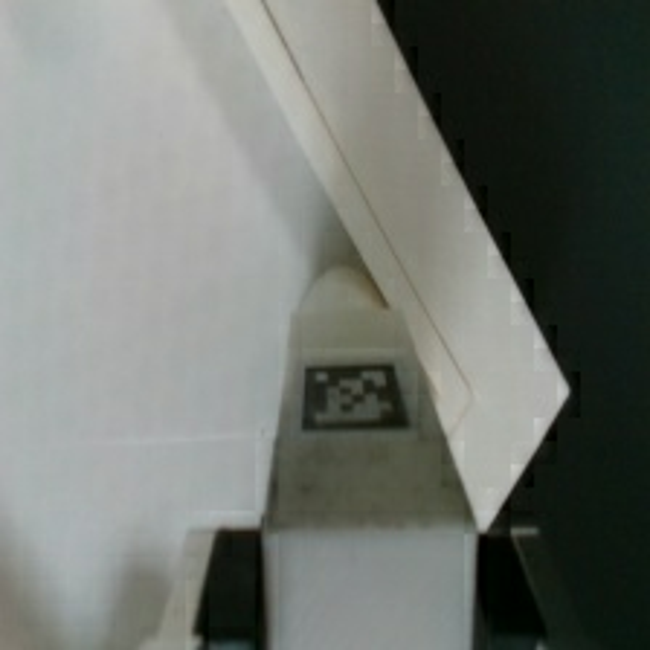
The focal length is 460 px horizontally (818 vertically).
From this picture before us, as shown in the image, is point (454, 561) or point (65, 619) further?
point (65, 619)

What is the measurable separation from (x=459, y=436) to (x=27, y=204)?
0.454ft

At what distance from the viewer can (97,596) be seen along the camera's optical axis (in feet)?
0.532

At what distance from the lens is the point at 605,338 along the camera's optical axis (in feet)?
0.521

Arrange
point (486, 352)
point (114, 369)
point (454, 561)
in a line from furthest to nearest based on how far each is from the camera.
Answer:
point (114, 369) > point (486, 352) > point (454, 561)

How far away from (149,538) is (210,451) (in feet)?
0.093

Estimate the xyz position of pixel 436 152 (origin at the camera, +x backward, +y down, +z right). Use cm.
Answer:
(-12.1, -2.5, 2.8)

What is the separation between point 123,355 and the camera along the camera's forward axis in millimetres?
151

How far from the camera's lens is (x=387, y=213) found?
0.406 ft

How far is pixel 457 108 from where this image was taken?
146mm

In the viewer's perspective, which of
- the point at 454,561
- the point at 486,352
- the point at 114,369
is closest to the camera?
the point at 454,561

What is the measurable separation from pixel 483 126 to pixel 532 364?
0.150 ft

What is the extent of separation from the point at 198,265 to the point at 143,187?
0.021 m

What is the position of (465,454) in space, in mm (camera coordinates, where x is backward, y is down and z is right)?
(-135, 22, 40)

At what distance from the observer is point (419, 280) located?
12.7 centimetres

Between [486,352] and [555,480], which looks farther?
[555,480]

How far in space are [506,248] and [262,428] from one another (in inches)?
3.48

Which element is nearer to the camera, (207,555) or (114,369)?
(207,555)

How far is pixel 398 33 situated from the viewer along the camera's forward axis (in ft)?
0.467

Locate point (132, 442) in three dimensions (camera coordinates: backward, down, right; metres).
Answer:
(-0.155, 0.023, -0.067)

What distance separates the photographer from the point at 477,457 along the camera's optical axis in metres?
0.135

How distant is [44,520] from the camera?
158mm

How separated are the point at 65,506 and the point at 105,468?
1.6 centimetres
